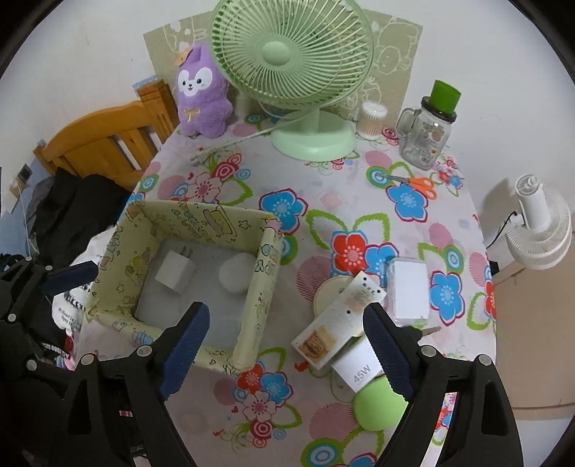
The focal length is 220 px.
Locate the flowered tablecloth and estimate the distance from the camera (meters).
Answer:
(359, 201), 0.340 meters

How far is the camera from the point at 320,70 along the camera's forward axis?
0.194 meters

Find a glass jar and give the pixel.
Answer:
[425, 139]

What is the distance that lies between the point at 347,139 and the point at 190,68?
36.2 centimetres

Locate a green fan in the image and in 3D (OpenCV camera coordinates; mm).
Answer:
(290,58), at (6, -215, 185)

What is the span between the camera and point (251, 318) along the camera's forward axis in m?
0.174

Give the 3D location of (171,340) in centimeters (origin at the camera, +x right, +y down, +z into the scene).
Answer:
(-4.7, 3.9, 7.6)

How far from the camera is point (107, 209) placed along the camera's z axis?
645 mm

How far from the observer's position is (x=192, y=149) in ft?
1.381

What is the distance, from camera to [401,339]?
7.7cm

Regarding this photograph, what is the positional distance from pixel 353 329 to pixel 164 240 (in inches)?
11.45

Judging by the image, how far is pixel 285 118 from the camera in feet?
1.373

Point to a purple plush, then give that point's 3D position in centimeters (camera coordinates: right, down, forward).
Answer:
(203,93), at (-16.6, -30.7, 34.5)

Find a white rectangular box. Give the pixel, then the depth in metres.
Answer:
(409, 289), 0.242 metres

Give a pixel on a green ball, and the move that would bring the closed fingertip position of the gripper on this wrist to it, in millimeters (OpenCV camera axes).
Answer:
[377,406], offset (110, 158, 71)

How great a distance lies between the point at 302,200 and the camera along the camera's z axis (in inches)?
13.46

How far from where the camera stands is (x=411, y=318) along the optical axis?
0.227m

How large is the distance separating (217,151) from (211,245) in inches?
9.15

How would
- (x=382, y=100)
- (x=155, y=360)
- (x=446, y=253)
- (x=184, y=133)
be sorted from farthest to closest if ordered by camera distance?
(x=184, y=133)
(x=382, y=100)
(x=446, y=253)
(x=155, y=360)

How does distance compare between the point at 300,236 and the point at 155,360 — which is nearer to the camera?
the point at 155,360

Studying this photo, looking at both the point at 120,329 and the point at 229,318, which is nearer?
the point at 120,329

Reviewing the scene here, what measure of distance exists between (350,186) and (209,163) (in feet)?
0.882

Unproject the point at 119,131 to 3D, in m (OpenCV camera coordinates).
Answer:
(-0.514, -0.356, 0.472)
